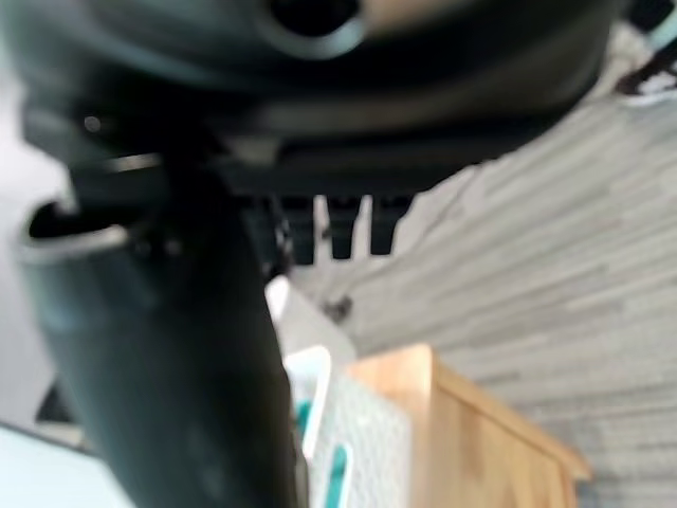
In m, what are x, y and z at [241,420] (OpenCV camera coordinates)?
(-0.022, 0.037, 0.075)

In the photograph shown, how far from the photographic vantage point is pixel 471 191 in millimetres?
1181

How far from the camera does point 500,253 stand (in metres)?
0.912

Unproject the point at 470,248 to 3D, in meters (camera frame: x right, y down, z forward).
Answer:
(0.429, -0.053, 1.029)

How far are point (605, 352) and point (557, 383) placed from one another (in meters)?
0.101

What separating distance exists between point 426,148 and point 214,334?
57mm

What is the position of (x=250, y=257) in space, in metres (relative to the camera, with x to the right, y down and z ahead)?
(-0.020, -0.002, 0.075)

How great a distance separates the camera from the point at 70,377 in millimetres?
63

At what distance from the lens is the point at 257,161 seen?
0.063 m

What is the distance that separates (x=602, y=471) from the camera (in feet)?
1.635

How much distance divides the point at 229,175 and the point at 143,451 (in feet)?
0.203

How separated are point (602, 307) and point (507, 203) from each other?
0.459m

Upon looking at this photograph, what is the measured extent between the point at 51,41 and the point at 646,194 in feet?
3.029

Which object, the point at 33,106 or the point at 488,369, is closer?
the point at 33,106

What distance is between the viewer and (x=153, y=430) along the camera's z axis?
2.65 inches

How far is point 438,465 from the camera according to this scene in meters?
0.327

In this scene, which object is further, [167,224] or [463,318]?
[463,318]

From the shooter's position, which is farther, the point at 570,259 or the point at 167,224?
the point at 570,259

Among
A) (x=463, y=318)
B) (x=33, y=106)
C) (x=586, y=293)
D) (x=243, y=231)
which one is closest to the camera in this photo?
(x=33, y=106)

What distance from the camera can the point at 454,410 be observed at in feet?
1.203

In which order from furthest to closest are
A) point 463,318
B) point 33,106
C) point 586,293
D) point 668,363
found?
point 463,318, point 586,293, point 668,363, point 33,106

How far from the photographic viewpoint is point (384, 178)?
0.230 ft

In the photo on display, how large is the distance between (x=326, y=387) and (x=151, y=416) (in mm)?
240
